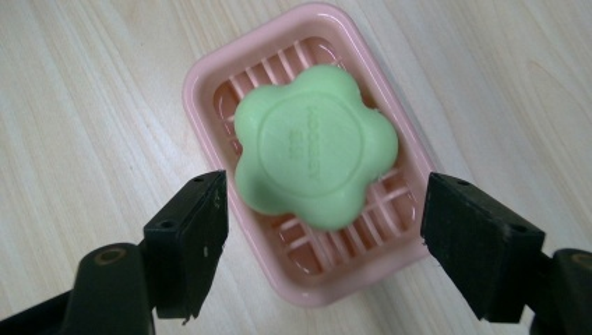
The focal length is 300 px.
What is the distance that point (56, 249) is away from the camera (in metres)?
0.174

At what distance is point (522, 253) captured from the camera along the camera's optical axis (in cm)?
6.3

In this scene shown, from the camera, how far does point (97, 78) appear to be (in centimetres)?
17.7

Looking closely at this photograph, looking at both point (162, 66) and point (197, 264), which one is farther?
point (162, 66)

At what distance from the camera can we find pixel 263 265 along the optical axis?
0.432 feet

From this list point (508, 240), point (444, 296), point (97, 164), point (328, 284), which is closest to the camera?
point (508, 240)

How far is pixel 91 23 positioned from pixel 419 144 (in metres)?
0.197

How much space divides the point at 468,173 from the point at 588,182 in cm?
5.7

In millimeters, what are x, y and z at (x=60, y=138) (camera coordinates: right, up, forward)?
(-138, 17, 177)

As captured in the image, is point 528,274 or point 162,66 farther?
point 162,66

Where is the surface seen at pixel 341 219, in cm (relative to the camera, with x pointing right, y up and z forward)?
(1.7, -1.9, 11.1)

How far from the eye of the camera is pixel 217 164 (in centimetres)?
13.4

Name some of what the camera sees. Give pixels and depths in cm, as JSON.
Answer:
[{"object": "green flower-shaped soap", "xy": [317, 155], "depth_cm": 11.1}]

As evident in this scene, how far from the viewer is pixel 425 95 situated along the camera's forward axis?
0.524 ft

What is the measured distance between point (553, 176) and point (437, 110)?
0.066 meters

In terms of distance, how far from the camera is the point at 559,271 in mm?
59

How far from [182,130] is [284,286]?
10.2 centimetres

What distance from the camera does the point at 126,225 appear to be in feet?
0.561
